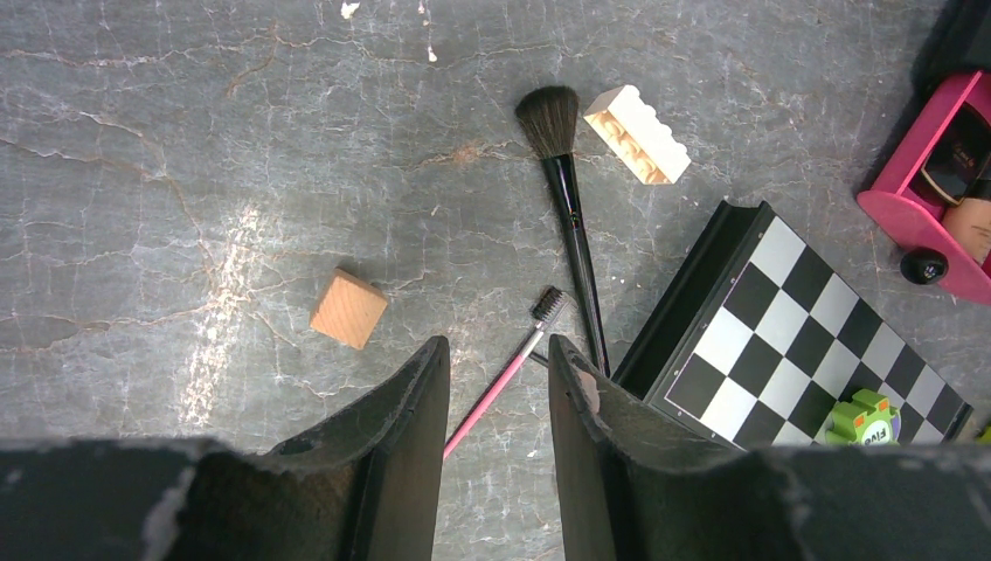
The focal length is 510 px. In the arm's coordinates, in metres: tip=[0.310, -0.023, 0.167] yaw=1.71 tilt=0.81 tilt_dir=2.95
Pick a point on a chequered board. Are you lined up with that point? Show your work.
Chequered board: pixel (796, 345)
Where the gripper would land if it went straight down: (411, 282)
Error right in the image ~ 0.265 m
Error up in the image ~ -0.053 m
Image right, in the arm's axes = (cos(yaw), sin(yaw)) = (cos(1.71), sin(1.71)) = (-0.139, 0.990)
Image up, in the arm's axes = (-sin(yaw), cos(yaw)) = (-0.990, -0.139)
Move = error right * image right + error up * image up = 0.265 * (-0.139, 0.990) + (-0.053) * (-0.990, -0.139) = (0.016, 0.270) m
Goal = tip + move = (0.310, -0.023) + (0.016, 0.270) = (0.326, 0.247) m
Length of the move = sqrt(0.016**2 + 0.270**2) = 0.270 m
Lined up (within 0.02 m)? 0.270 >= 0.02, so no
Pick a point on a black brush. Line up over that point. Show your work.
Black brush: pixel (548, 105)
Where the gripper would land if it went straight down: (411, 282)
Error right in the image ~ 0.078 m
Error up in the image ~ 0.101 m
Image right, in the arm's axes = (cos(yaw), sin(yaw)) = (cos(1.71), sin(1.71)) = (-0.139, 0.990)
Image up, in the arm's axes = (-sin(yaw), cos(yaw)) = (-0.990, -0.139)
Move = error right * image right + error up * image up = 0.078 * (-0.139, 0.990) + 0.101 * (-0.990, -0.139) = (-0.111, 0.063) m
Goal = tip + move = (0.310, -0.023) + (-0.111, 0.063) = (0.199, 0.040) m
Length of the move = sqrt((-0.111)**2 + 0.063**2) = 0.128 m
Already lined up (within 0.02 m)? 0.128 >= 0.02, so no
